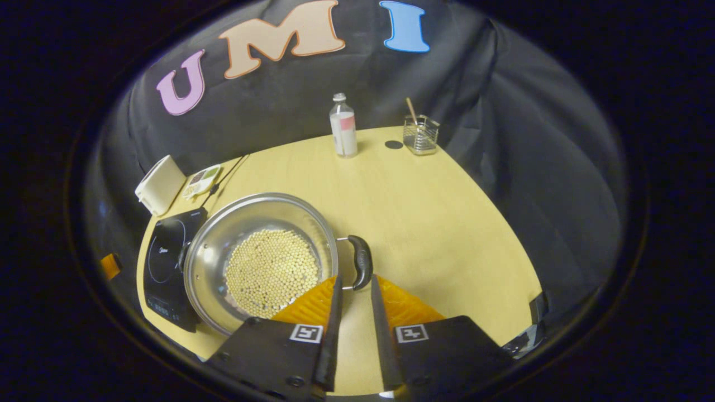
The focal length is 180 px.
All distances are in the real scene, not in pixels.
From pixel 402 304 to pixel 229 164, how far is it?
0.680m

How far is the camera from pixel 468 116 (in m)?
0.552

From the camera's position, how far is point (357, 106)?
49.8 cm

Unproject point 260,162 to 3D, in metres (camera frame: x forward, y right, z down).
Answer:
(0.492, -0.312, -0.155)

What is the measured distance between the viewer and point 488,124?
53.3 centimetres

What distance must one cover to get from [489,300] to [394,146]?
48.6 centimetres

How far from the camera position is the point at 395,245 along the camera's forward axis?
0.283 meters

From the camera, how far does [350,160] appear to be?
0.454m

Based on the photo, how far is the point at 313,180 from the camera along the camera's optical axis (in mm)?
408

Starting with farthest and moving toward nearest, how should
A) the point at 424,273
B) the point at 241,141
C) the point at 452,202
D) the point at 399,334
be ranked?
the point at 241,141, the point at 452,202, the point at 424,273, the point at 399,334

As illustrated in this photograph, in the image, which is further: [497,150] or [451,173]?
[497,150]

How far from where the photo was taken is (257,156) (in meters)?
0.523

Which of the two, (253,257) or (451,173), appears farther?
(451,173)

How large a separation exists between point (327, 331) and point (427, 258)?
0.765 ft

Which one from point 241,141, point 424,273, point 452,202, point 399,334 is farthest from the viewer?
point 241,141

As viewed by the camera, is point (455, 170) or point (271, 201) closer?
point (271, 201)

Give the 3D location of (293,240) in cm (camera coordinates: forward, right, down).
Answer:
(28.0, -10.9, 6.7)

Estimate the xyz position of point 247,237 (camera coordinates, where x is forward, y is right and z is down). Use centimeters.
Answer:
(27.8, -20.4, 6.6)

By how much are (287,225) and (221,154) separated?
1.698 ft

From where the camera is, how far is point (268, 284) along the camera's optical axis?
0.233 metres

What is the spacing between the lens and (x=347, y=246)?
28.7cm

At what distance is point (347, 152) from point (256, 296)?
421 millimetres

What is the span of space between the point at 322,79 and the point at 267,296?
0.609 meters
